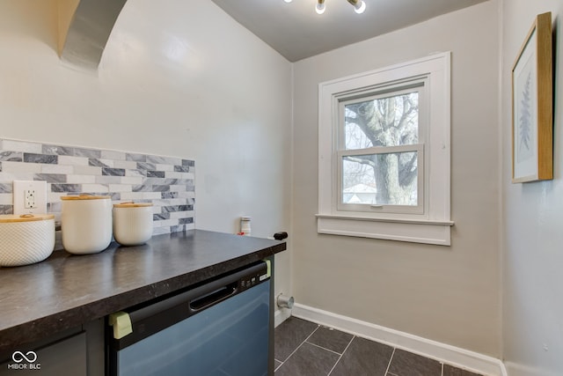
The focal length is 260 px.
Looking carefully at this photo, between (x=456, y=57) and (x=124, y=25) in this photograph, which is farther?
(x=456, y=57)

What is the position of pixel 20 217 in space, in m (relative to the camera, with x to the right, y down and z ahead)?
(-0.76, 0.09, 0.75)

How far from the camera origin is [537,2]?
96 cm

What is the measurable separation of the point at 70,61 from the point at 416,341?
8.13 ft

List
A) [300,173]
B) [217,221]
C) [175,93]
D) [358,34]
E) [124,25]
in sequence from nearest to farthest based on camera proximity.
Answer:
[124,25] → [175,93] → [217,221] → [358,34] → [300,173]

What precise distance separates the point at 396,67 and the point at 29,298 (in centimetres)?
222

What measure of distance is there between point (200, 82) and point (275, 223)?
1.20 metres

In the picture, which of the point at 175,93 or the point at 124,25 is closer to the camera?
the point at 124,25

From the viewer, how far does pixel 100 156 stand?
3.51 ft

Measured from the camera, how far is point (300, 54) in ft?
7.34

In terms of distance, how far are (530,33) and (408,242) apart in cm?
133

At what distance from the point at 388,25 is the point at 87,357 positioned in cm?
231

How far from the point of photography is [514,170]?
1.23 m

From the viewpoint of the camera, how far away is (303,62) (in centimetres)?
234

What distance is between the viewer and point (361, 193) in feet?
6.87

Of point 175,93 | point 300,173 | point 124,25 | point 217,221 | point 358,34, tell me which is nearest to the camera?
point 124,25

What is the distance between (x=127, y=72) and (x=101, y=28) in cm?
22

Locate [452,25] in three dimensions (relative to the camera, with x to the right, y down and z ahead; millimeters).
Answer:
(1136, -1080, 1708)

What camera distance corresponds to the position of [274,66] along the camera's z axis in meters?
2.17

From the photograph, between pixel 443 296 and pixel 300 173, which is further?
pixel 300 173

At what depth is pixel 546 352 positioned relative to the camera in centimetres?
85

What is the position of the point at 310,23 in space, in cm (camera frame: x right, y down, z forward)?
(20, -116, 181)

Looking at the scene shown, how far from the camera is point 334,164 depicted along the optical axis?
7.16 feet
